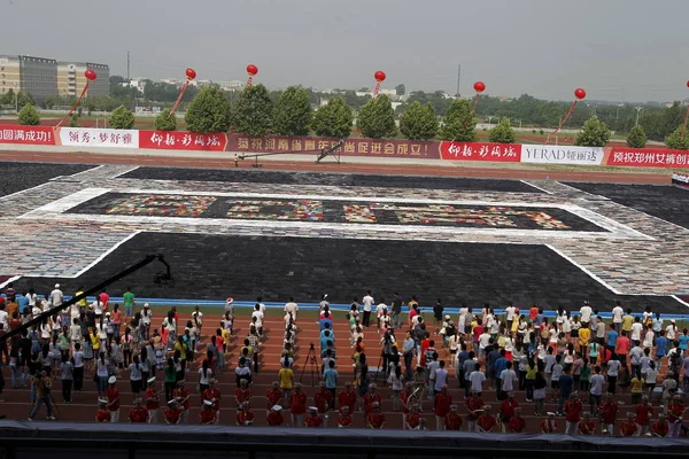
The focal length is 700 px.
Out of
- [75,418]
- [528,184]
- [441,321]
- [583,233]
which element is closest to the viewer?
[75,418]

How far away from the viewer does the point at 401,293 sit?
2586 centimetres

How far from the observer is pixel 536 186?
5578 cm

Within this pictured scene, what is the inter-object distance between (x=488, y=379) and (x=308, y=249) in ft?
52.0

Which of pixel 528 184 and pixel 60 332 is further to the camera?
pixel 528 184

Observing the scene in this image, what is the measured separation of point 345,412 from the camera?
1263 centimetres

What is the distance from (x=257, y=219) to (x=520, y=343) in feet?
76.0

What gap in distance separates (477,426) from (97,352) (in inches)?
384

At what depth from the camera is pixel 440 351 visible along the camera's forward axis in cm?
2016

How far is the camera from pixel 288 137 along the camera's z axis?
70312 millimetres

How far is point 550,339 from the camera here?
18.2m

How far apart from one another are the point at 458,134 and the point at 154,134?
31.1m

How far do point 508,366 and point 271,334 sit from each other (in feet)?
26.5

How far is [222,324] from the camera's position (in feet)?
60.9

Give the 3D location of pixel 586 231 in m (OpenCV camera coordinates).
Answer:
(13.09, 0.09, 37.91)

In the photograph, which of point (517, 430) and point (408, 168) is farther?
point (408, 168)

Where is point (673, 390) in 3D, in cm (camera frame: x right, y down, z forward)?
(703, 345, 1496)

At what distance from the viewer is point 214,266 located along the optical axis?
28500 mm

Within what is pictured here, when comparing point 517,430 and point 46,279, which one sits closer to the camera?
point 517,430

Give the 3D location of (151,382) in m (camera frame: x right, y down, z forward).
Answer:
(-3.98, 3.16, 14.41)

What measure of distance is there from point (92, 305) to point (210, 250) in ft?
37.7

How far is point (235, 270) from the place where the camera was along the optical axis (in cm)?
2819

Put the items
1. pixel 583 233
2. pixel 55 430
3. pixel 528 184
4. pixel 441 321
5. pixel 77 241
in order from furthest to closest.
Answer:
pixel 528 184, pixel 583 233, pixel 77 241, pixel 441 321, pixel 55 430
